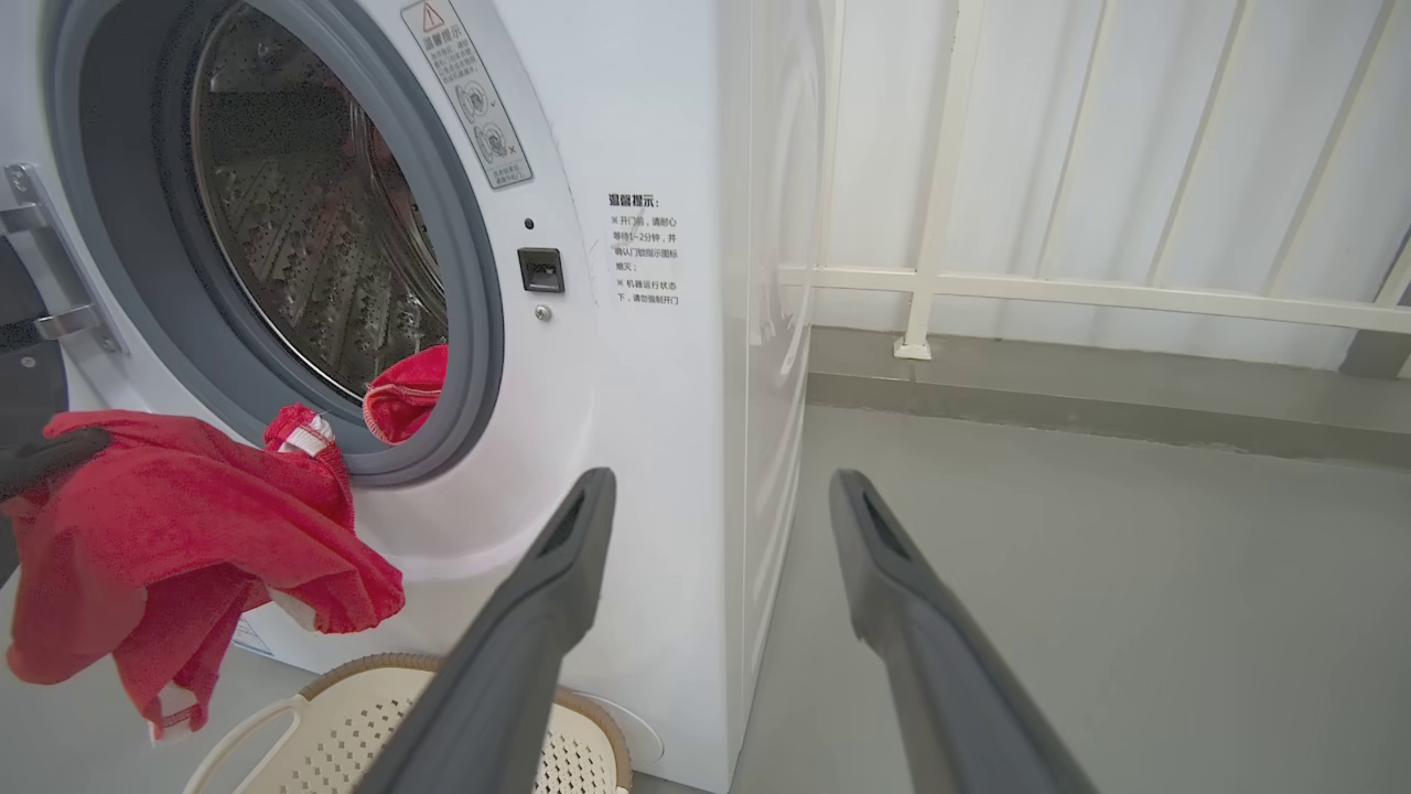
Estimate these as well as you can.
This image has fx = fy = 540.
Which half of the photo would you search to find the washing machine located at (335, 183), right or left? left
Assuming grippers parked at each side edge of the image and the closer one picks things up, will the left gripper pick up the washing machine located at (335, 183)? yes
